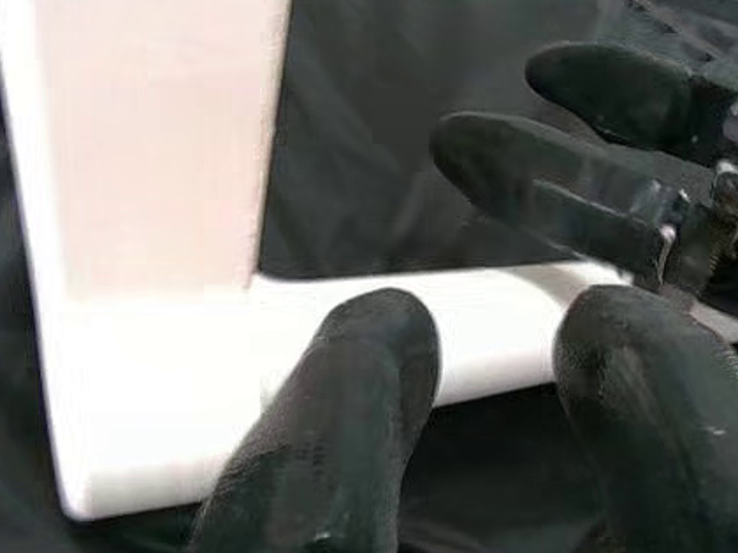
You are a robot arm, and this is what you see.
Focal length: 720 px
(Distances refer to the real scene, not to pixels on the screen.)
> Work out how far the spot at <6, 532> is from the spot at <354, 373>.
Around 153mm.
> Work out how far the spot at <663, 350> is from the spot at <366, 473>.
Around 33mm.
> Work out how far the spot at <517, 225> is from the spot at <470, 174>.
Around 21mm.
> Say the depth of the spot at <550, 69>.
Around 233mm.
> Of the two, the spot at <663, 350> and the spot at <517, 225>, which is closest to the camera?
The spot at <663, 350>.
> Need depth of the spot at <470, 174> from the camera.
Around 209mm.
